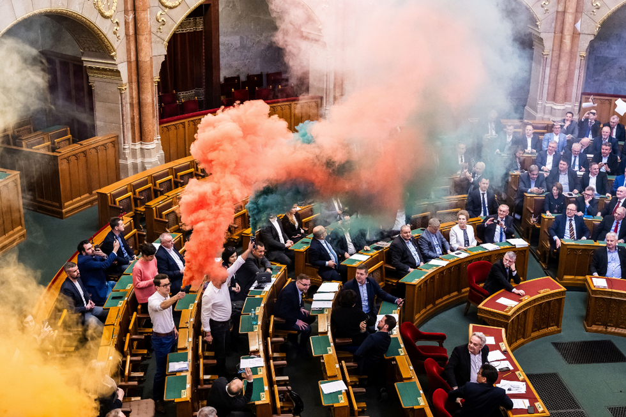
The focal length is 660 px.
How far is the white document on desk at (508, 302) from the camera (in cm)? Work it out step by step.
Opposite edges: (497, 299), (515, 305)
Actual size ≈ 26.6 cm
Apparent size = √((515 − 497)² + (305 − 299)²) = 19 px
Depth = focal length × actual size ÷ apparent size = 660 × 26.6 ÷ 19 = 924.0 cm
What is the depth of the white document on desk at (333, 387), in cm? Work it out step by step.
Opposite edges: (321, 388), (346, 385)
Actual size ≈ 27.1 cm
Apparent size = √((346 − 321)² + (388 − 385)²) = 25 px
Depth = focal length × actual size ÷ apparent size = 660 × 27.1 ÷ 25 = 715.4 cm
